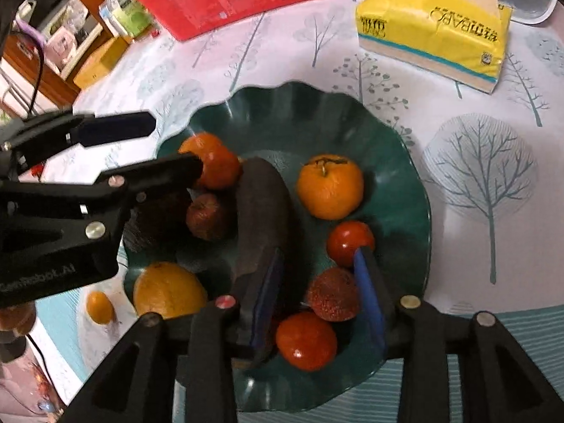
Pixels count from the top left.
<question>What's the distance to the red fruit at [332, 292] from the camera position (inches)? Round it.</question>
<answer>I'd say 5 in.</answer>
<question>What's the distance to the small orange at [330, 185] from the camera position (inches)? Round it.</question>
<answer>I'd say 6 in.</answer>
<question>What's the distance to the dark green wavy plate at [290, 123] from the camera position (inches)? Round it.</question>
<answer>I'd say 8 in.</answer>
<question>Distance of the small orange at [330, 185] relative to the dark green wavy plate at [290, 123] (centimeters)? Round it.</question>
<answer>It comes to 8 cm.</answer>
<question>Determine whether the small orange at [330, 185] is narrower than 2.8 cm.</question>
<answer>No.</answer>
